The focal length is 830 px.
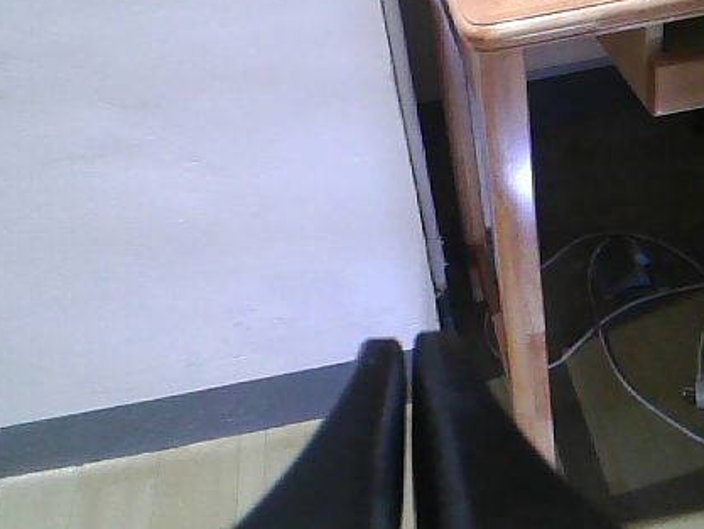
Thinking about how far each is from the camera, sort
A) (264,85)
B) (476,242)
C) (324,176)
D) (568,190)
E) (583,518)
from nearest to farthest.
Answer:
(583,518) < (264,85) < (324,176) < (476,242) < (568,190)

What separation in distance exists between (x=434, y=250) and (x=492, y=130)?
0.514 m

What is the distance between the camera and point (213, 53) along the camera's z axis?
0.927 m

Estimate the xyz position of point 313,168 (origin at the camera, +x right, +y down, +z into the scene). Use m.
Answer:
(-0.048, -0.119, 1.034)

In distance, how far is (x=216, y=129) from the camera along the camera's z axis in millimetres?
990

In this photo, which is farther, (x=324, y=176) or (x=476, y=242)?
(x=476, y=242)

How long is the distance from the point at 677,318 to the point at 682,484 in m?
0.314

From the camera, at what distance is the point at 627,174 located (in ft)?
5.474

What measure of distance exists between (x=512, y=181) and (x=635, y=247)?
2.678ft

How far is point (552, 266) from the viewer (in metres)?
1.509

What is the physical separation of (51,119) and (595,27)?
63.7cm

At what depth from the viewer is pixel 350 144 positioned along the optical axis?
1014 millimetres

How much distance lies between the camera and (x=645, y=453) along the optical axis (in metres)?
1.185

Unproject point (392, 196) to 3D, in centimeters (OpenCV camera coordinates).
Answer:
(5.2, -8.6, 106.9)

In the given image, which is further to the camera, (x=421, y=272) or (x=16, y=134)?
(x=421, y=272)

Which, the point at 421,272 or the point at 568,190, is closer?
the point at 421,272

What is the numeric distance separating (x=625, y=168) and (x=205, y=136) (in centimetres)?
100.9

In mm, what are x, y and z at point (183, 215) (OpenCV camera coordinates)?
(-212, -62, 1069)

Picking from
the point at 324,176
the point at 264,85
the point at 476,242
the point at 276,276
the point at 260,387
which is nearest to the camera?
the point at 264,85

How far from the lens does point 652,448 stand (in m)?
1.190

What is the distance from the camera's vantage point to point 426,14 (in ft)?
3.886

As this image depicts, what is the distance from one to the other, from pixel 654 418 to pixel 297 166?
643 mm

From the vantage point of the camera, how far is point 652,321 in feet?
4.475
